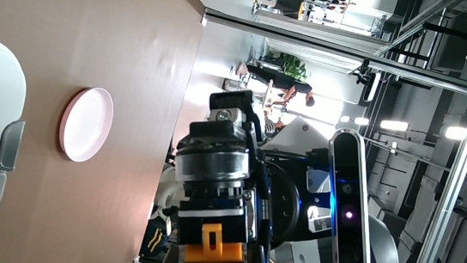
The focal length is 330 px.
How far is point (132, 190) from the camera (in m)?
1.235
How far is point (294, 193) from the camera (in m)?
0.284
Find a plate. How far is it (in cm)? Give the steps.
Location: (86, 122)
Edge pixels: (74, 160), (97, 88)
Size in pixels = sqrt((97 - 74)**2 + (160 - 88)**2) = 76 px
True size ~ 18.1 cm
Distance = focal length * true size / size in pixels = 330 * 18.1 / 76 = 78.6 cm
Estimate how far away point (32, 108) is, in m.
0.628
